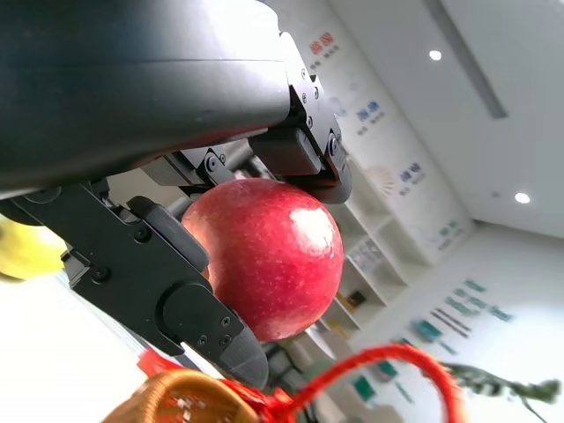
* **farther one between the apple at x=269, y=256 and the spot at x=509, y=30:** The spot at x=509, y=30.
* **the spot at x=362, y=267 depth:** 4.00 m.
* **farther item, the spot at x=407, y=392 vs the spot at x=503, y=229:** The spot at x=503, y=229.
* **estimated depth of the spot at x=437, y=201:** 3.77 m.
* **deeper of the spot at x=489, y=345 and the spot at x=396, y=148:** The spot at x=396, y=148.
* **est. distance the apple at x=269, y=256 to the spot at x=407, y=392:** 3.32 m.
